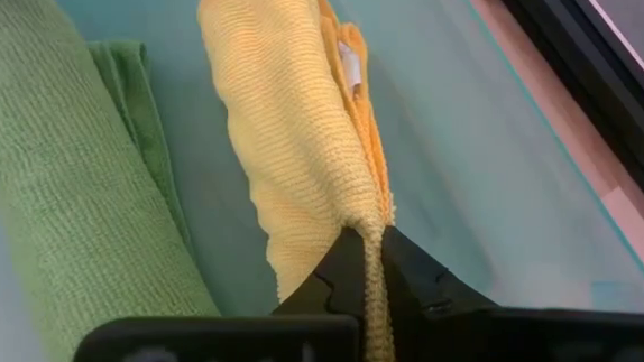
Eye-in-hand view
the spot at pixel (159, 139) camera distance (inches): 6.1
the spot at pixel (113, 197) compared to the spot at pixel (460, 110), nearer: spot at pixel (113, 197)
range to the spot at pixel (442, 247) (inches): 6.4
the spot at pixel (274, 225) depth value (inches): 4.9
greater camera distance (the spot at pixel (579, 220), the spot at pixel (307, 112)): spot at pixel (579, 220)
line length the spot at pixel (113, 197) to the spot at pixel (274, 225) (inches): 2.1
